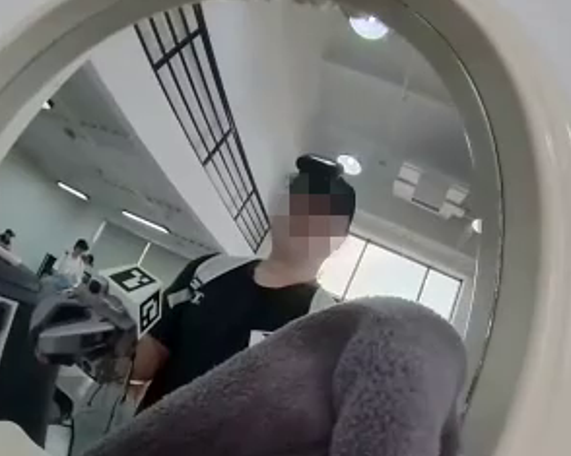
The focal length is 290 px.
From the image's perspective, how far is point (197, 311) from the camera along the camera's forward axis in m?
0.709

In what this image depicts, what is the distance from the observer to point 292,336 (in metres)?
0.111

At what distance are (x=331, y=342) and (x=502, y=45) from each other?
197 mm

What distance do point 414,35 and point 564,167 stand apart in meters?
0.188

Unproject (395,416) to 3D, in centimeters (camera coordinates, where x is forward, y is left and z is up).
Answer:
(6.3, -2.7, -5.0)

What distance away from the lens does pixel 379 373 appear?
0.247ft

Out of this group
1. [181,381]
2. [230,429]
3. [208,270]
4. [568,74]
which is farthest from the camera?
[208,270]

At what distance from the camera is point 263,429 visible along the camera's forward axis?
98 millimetres

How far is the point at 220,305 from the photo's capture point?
70.8cm

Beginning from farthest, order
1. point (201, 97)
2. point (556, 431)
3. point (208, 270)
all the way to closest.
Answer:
1. point (201, 97)
2. point (208, 270)
3. point (556, 431)

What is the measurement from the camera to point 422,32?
0.215m

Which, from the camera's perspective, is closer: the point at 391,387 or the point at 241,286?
the point at 391,387

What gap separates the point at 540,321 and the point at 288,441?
10.5cm

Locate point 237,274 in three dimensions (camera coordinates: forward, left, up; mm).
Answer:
(775, 124, -116)

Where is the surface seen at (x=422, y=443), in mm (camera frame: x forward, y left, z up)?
(57, -33, -56)

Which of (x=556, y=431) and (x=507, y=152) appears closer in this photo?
(x=556, y=431)

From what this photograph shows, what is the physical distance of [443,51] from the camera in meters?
0.196

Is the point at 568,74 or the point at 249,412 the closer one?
the point at 249,412

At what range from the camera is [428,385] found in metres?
0.069

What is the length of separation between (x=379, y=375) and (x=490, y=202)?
116mm

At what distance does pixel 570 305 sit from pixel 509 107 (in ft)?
0.378

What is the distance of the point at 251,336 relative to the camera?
65.3 centimetres

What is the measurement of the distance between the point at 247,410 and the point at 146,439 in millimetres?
51
